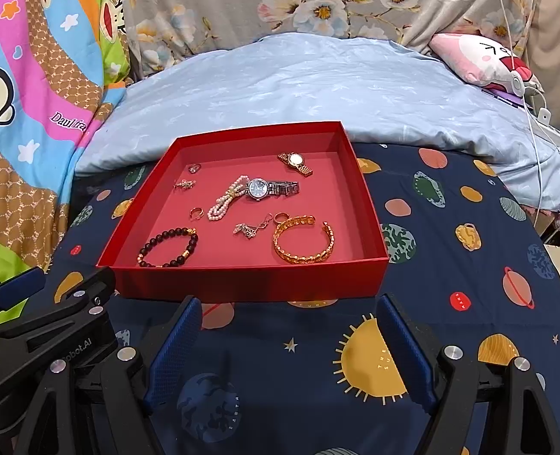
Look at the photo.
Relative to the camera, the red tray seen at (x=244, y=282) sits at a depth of 191 millimetres.
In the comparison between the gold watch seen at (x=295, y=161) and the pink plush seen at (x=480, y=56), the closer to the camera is the gold watch.
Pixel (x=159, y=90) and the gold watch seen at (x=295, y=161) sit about 586 millimetres from each other.
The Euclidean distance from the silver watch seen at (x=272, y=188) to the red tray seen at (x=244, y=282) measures 146 millimetres.
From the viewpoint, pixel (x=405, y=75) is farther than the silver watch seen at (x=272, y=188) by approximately 305 millimetres.
